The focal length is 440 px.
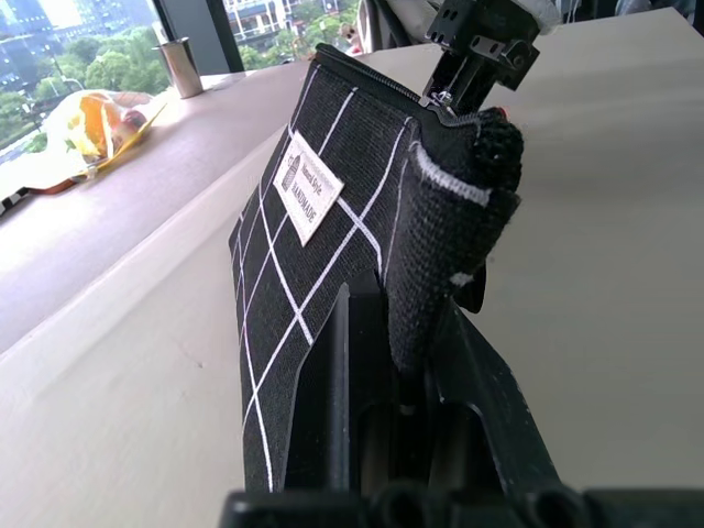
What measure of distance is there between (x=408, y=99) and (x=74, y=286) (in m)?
0.257

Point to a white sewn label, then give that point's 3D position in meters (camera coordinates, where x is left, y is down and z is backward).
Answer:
[306,186], at (0.017, -0.029, -0.165)

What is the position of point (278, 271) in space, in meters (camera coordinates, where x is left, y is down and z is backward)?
(0.028, 0.003, -0.169)

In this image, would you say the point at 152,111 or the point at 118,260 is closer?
the point at 118,260

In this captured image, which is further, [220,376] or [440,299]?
[220,376]

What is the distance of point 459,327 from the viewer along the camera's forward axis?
0.232 feet

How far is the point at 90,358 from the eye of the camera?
8.33 inches

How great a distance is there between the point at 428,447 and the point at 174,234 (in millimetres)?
277

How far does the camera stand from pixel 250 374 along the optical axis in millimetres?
162

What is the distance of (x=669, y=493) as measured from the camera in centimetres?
4.4

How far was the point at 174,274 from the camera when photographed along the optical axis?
257 millimetres

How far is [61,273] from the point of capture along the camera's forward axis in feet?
0.963

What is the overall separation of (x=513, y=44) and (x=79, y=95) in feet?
1.613

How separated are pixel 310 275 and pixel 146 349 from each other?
0.113 metres

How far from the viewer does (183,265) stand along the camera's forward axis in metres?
0.263

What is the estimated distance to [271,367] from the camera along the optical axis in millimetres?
147

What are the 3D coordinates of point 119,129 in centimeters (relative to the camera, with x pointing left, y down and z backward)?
(27.4, -15.8, -50.7)

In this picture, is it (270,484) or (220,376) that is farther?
(220,376)
